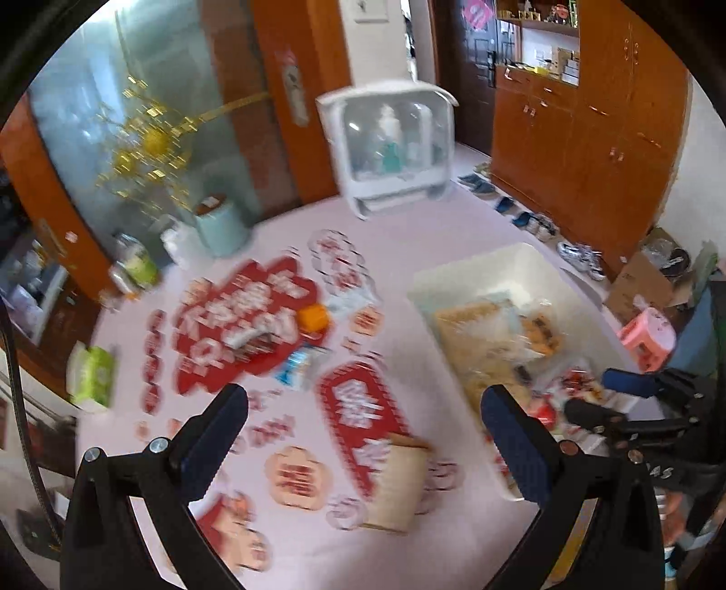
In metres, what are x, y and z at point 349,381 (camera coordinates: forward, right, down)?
(0.389, -0.016, 0.107)

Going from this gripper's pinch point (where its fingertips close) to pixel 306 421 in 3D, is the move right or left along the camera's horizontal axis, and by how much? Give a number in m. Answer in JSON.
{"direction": "left", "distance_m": 0.076}

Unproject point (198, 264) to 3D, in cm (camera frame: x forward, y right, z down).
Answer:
(59.8, -39.8, -10.4)

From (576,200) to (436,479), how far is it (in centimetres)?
185.1

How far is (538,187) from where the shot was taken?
1.560 m

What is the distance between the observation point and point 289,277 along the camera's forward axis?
53.7cm

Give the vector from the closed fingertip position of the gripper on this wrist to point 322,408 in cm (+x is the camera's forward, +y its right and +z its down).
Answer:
(23.8, -5.3, 10.6)

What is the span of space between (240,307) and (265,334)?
0.105m

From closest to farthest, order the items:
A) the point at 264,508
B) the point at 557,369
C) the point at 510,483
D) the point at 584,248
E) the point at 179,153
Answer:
the point at 510,483
the point at 264,508
the point at 557,369
the point at 179,153
the point at 584,248

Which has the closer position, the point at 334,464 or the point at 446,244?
the point at 334,464

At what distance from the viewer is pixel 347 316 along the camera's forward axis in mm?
461

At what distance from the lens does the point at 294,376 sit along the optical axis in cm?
38.1

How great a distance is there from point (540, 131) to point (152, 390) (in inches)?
88.15

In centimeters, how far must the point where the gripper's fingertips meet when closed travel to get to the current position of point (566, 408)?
14.7

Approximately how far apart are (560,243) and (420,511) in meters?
1.843

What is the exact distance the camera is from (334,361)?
412 mm

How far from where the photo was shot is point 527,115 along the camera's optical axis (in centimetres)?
130.2

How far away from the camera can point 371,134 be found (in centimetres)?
48.6

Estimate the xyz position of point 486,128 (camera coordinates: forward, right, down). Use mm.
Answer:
(2209, 1275, -1819)

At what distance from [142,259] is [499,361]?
76.6cm

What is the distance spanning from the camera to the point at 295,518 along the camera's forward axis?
27.3 cm

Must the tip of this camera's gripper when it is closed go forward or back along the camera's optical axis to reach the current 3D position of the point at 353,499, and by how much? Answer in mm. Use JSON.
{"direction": "forward", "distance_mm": 156}

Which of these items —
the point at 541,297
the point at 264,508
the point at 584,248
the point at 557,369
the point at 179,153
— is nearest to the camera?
the point at 264,508

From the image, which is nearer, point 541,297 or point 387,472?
point 387,472

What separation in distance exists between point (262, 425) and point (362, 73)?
29.19 inches

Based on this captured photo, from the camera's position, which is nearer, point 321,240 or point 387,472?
point 387,472

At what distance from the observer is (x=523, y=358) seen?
1.055 feet
